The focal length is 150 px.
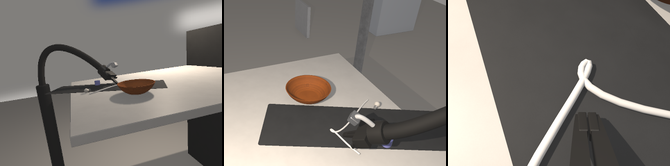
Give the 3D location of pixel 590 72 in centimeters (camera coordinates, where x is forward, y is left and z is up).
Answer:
(11.8, -2.6, 0.9)

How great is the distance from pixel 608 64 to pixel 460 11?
13.9 centimetres

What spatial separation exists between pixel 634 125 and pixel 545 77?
7.6cm

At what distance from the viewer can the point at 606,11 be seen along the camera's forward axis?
6.42 inches

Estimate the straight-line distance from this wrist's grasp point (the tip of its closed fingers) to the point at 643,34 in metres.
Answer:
0.12

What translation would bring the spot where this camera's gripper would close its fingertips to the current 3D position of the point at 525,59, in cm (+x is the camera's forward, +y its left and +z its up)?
(2.3, 4.5, 4.2)

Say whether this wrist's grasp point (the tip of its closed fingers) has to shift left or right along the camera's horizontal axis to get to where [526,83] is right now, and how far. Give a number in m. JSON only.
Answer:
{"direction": "left", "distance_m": 0.042}

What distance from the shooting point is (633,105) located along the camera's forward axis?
0.10 metres

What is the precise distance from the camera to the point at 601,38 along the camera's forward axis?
14.2cm

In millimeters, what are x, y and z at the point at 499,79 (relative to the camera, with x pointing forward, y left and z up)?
(112, 43, 2)

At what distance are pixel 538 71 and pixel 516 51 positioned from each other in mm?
26

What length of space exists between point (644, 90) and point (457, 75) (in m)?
0.14

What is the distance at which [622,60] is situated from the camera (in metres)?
0.13

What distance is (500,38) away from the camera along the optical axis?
0.13 metres

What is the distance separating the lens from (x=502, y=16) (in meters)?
0.14

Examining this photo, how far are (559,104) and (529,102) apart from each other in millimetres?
21

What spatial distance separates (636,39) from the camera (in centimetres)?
14.7

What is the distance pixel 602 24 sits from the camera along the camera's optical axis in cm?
15.2

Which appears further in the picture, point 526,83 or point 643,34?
point 643,34

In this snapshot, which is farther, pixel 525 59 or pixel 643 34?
pixel 643 34

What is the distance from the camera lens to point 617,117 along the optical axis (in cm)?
10.6

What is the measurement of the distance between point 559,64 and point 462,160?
8.8 cm

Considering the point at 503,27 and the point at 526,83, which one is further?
the point at 503,27

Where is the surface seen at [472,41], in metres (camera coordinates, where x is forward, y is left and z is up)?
(0.126, 0.069, 0.033)
